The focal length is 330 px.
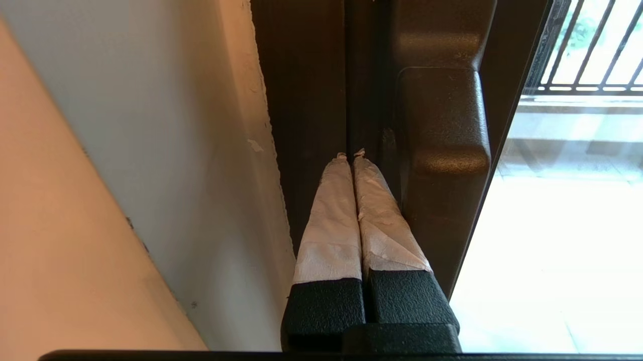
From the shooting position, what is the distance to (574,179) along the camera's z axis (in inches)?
63.16

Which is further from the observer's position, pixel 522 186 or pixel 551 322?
pixel 522 186

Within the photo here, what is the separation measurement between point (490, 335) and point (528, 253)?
427 mm

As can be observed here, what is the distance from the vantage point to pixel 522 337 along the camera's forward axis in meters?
1.110

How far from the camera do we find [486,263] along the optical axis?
52.81 inches

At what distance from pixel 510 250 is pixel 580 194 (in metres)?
0.527

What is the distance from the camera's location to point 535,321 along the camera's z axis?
114.6cm

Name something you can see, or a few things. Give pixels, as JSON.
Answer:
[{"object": "handle", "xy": [442, 131]}]

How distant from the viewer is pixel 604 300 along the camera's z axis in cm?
118.0

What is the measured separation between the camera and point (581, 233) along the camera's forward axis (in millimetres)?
1406

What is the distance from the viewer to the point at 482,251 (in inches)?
54.62

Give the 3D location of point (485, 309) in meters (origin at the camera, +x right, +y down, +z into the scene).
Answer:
(0.599, 0.456, 1.204)

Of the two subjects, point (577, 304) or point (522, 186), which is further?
point (522, 186)

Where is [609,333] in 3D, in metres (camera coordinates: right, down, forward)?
(0.959, 0.496, 1.092)

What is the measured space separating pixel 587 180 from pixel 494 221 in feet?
1.832

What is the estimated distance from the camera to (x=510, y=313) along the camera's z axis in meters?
1.179

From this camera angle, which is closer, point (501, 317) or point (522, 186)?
point (501, 317)

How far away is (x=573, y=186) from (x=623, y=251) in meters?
0.372
